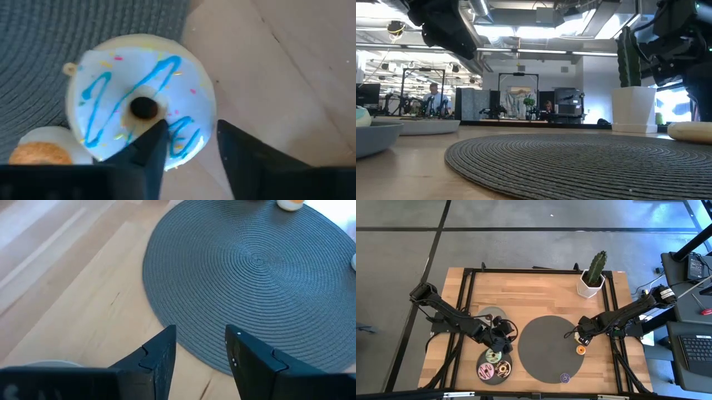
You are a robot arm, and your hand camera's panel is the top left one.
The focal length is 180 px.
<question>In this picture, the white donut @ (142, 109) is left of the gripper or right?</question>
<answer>Left</answer>
